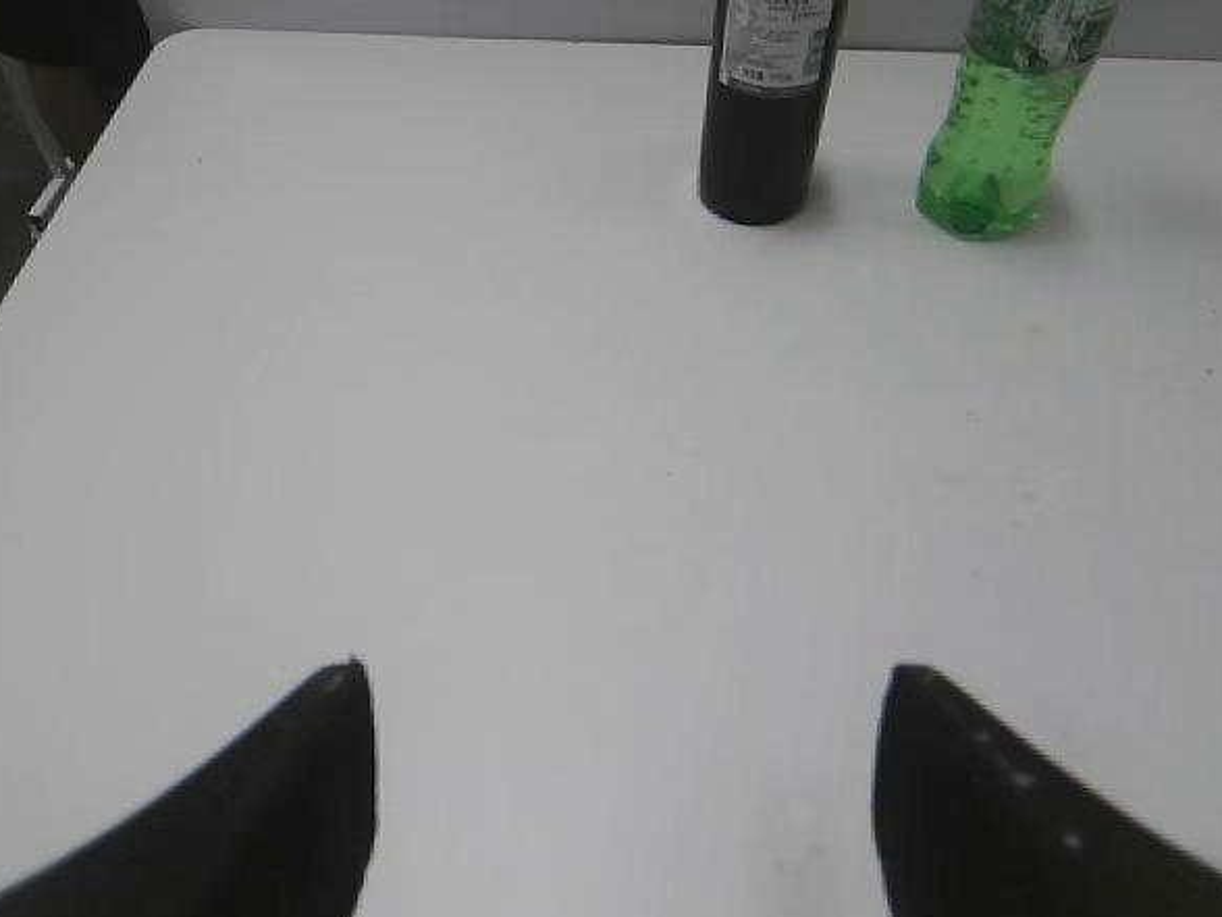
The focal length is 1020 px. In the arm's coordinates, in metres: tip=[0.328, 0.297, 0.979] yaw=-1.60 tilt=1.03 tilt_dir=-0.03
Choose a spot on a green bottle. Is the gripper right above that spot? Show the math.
Green bottle: at (1031, 50)
Where the gripper would land: below the picture
Error right in the picture ≈ 0.184 m
Error up in the picture ≈ 0.377 m
Picture right, in the arm's axes = (cos(yaw), sin(yaw)) = (cos(-1.60), sin(-1.60)) = (-0.029, -1.000)
Picture up, in the arm's axes = (-sin(yaw), cos(yaw)) = (1.000, -0.029)
Move = error right × picture right + error up × picture up = 0.184 × (-0.029, -1.000) + 0.377 × (1.000, -0.029) = (0.372, -0.195) m
Goal = tip + move = (0.328, 0.297) + (0.372, -0.195) = (0.700, 0.102) m
Distance to move = √(0.372² + (-0.195)²) = 0.420 m
Lined up (within 0.02 m)? 0.420 ≥ 0.02, so no
